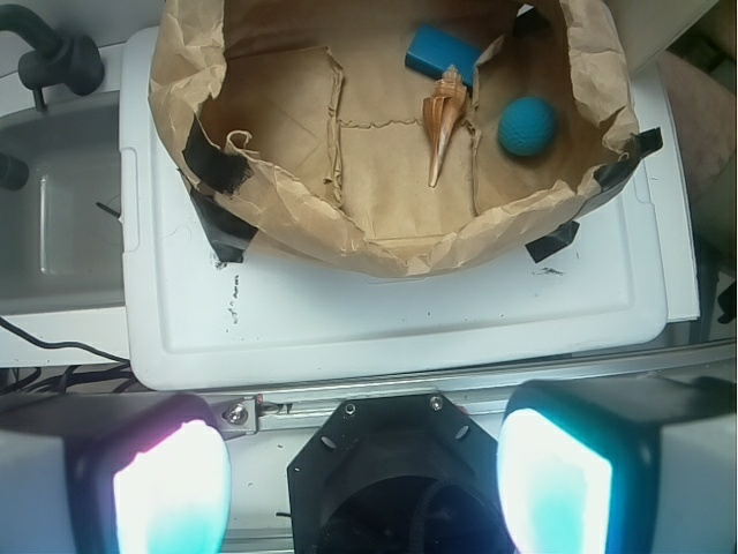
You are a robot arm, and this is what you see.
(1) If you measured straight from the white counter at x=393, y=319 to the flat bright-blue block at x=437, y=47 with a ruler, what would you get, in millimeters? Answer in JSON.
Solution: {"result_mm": 211}
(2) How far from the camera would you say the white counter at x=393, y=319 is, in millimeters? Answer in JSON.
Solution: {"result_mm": 279}
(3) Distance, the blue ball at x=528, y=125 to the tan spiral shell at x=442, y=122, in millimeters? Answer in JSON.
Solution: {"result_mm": 61}
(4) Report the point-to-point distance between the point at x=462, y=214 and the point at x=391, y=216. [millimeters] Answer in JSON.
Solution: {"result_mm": 53}
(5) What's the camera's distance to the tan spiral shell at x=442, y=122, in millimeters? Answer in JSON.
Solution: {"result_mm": 280}
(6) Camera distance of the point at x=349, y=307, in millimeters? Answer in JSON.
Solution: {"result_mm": 280}
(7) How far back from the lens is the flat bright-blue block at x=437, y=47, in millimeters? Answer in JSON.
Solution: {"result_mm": 285}
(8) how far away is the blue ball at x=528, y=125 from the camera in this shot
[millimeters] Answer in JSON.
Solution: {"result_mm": 265}
